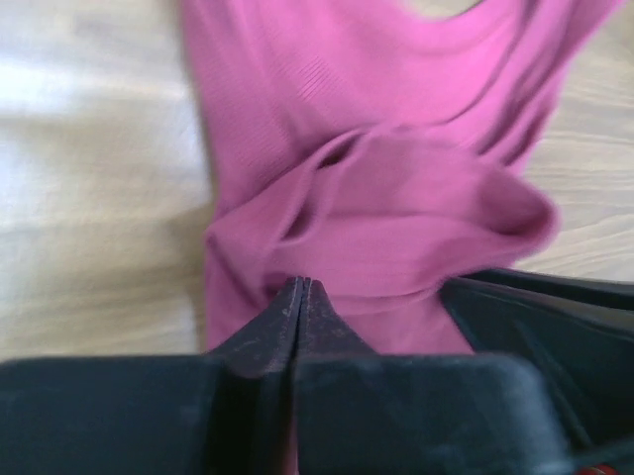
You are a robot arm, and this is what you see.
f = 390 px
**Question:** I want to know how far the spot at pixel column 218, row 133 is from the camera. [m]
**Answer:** 0.155 metres

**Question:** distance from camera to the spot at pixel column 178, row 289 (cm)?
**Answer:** 16.4 centimetres

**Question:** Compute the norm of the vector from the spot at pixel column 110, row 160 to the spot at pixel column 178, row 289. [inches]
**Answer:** 2.3 inches

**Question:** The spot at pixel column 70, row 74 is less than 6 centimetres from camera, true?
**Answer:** no

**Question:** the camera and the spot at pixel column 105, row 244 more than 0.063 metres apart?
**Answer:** yes

